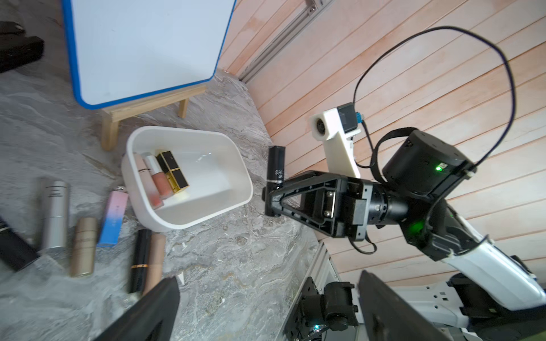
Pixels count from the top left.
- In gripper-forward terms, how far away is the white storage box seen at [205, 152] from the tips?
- approx. 35.7 cm
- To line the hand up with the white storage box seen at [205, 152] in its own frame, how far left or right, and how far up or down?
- left 14.5 cm, then down 7.0 cm
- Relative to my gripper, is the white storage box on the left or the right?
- left
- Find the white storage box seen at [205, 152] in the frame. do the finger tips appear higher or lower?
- lower
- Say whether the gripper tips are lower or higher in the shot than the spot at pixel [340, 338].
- higher
